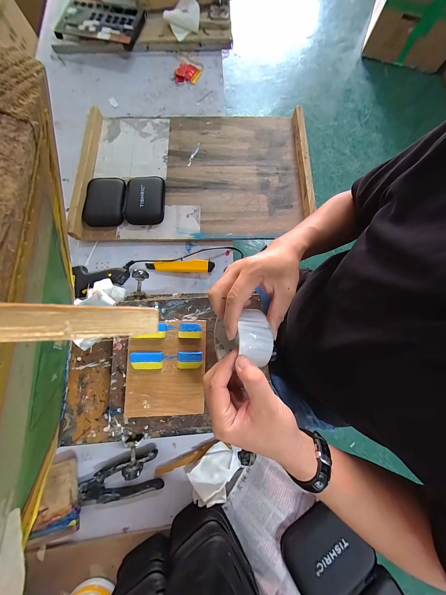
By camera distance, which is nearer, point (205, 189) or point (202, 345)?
point (202, 345)

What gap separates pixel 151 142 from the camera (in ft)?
1.85

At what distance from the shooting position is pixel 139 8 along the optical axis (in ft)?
2.08

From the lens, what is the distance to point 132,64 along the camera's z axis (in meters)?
0.62

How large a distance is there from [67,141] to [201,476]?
3.064ft

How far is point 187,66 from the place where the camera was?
61.7cm

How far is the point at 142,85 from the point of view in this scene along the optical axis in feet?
1.98

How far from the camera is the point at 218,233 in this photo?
1.640ft

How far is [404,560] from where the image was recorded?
222 mm

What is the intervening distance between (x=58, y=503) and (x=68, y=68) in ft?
3.74

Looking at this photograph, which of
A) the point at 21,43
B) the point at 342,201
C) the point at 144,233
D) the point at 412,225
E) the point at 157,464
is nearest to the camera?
the point at 412,225

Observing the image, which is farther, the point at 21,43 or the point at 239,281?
the point at 21,43

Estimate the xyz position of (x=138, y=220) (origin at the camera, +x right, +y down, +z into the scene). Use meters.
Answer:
(-0.213, -0.194, 0.501)

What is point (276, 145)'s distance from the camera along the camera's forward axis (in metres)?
0.56

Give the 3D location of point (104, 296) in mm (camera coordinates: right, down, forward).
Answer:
(-227, -2, 383)

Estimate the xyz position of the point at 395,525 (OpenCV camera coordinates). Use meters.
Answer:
(0.191, 0.253, 0.220)

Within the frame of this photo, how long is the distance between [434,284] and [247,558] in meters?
0.51

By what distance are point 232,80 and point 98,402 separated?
2.22 meters

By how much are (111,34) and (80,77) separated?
15.4 centimetres

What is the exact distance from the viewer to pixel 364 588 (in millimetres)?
308

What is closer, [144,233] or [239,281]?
[239,281]

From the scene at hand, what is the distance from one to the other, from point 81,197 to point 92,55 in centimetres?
54.3

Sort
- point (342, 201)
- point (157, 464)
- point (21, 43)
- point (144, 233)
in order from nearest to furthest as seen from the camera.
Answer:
point (342, 201)
point (157, 464)
point (144, 233)
point (21, 43)
